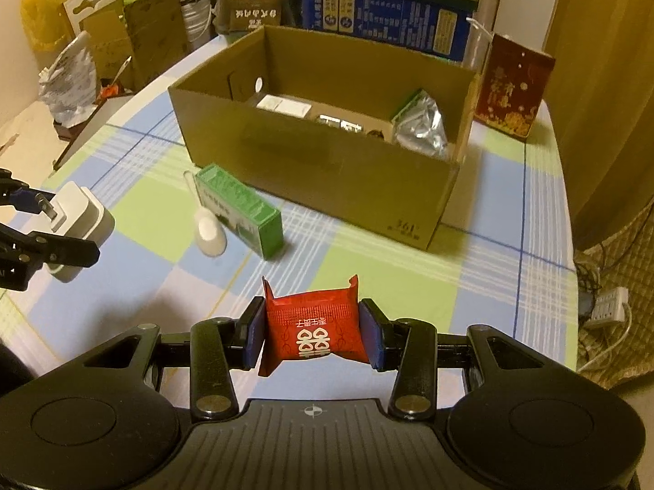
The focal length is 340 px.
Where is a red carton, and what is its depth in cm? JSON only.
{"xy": [513, 93], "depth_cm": 42.4}
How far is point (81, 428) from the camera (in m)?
0.04
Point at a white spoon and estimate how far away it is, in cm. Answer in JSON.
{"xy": [209, 229], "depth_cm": 36.8}
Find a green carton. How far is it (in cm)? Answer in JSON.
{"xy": [241, 206], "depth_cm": 33.6}
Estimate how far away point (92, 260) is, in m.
0.19
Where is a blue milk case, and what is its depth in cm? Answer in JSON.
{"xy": [386, 20], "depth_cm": 45.7}
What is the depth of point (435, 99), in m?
0.43
